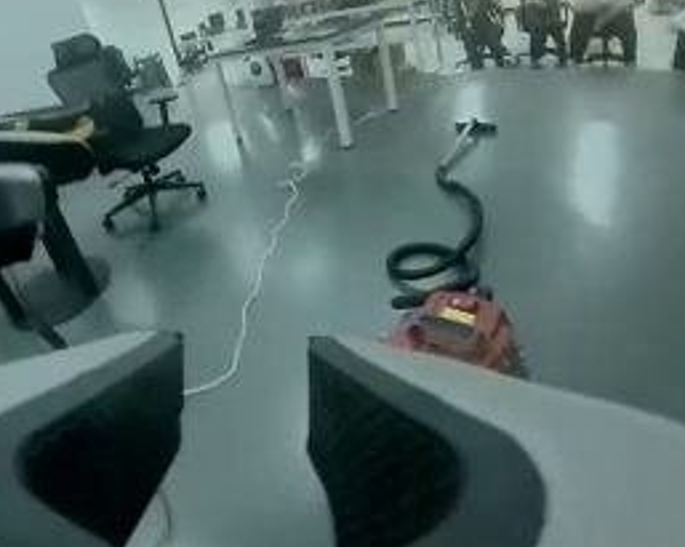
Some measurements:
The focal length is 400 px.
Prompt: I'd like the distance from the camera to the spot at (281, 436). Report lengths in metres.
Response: Approximately 1.105 metres.

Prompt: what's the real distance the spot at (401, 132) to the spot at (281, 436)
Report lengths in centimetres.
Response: Approximately 207.3 centimetres.

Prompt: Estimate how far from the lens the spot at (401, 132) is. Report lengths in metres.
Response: Approximately 2.574 metres.

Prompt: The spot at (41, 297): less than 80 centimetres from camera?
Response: No.

